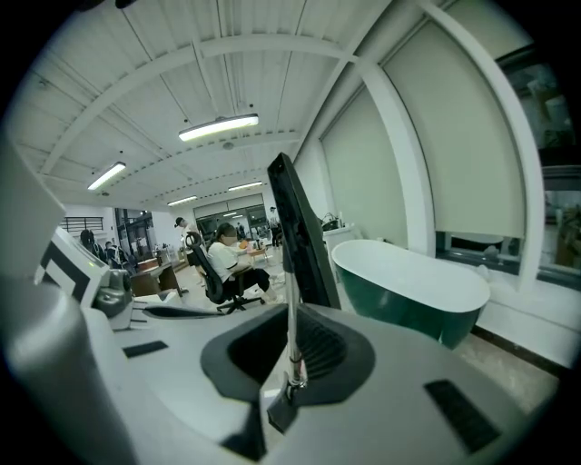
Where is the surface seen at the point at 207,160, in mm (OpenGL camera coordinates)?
(-1991, 1792, -2734)

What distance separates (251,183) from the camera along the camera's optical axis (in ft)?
13.741

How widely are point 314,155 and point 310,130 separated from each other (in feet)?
1.763

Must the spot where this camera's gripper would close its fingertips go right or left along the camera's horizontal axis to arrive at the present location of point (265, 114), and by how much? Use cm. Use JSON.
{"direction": "left", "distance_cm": 42.4}

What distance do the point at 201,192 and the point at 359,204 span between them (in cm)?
454.4

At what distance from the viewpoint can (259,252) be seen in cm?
333.8

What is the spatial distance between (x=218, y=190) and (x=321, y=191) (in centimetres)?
334.7

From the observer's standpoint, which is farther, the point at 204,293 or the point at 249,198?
the point at 249,198

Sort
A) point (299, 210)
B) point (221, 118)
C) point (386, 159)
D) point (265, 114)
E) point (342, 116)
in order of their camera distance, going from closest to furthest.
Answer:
1. point (299, 210)
2. point (386, 159)
3. point (221, 118)
4. point (342, 116)
5. point (265, 114)

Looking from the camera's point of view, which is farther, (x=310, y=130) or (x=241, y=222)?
(x=241, y=222)

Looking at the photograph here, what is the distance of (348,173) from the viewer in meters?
1.959

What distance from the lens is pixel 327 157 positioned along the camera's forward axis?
239.4 centimetres

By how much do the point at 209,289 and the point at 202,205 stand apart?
3.746 m

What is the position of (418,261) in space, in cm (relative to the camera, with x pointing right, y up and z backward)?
(106.2, -21.3, -90.2)

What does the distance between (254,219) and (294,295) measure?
4.336 m

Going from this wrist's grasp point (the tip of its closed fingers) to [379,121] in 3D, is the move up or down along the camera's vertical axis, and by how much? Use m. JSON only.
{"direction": "up", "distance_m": 1.341}

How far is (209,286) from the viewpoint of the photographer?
1.289 metres

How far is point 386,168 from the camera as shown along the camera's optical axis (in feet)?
4.200

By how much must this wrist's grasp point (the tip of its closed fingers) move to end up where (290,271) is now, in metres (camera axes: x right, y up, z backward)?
(0.005, -0.010, -0.134)

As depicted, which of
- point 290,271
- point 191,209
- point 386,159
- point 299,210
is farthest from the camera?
point 191,209

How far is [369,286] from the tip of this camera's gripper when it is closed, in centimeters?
91.7

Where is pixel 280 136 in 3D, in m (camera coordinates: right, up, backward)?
(-0.231, 2.044, -2.476)

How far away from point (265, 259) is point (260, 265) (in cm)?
42.9

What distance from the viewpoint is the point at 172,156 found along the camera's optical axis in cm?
207.9

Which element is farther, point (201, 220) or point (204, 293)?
point (201, 220)

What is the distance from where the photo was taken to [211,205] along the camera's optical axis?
407.5 cm

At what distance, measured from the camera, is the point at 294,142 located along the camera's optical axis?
2.633m
